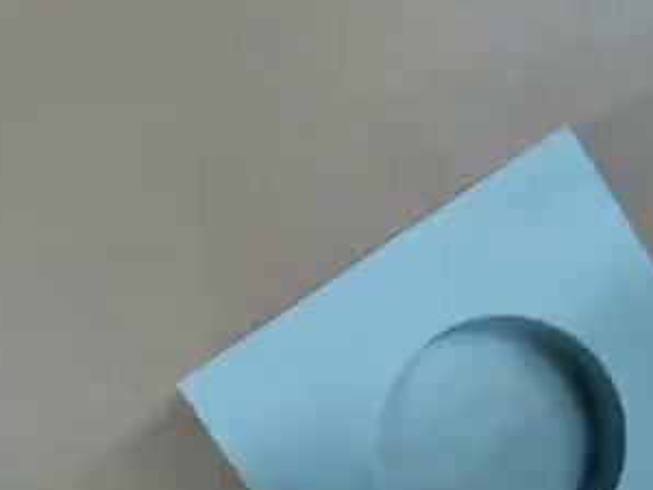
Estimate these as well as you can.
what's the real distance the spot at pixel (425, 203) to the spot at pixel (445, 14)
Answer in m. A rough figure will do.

0.05

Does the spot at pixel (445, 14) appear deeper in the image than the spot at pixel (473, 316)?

Yes

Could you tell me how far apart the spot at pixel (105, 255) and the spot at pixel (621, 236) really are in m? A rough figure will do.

0.14

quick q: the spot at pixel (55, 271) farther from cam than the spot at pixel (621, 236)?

Yes

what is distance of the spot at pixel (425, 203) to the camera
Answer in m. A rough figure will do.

0.24

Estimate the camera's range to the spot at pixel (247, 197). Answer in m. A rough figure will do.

0.24

